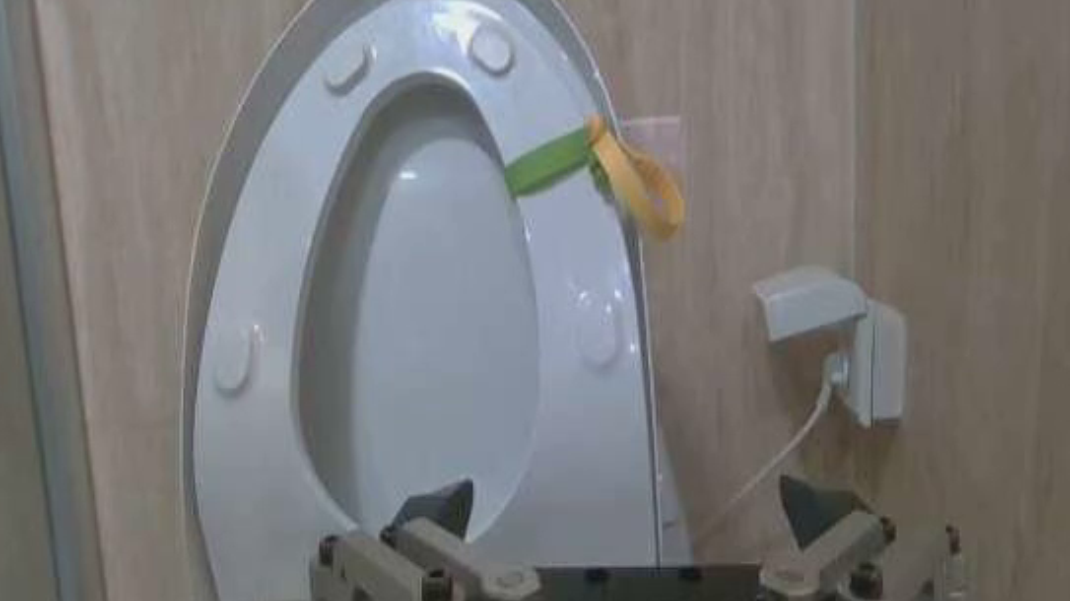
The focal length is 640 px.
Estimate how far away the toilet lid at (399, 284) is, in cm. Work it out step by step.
Physical size: about 38.3 cm
Endpoints: (189, 301), (637, 266)
Apparent size = sqrt((637 - 189)^2 + (301 - 266)^2) = 449 px
Depth = focal length * physical size / apparent size = 640 * 38.3 / 449 = 54.6 cm
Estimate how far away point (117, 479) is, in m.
0.900
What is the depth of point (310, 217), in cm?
54.9
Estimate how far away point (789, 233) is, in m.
0.861
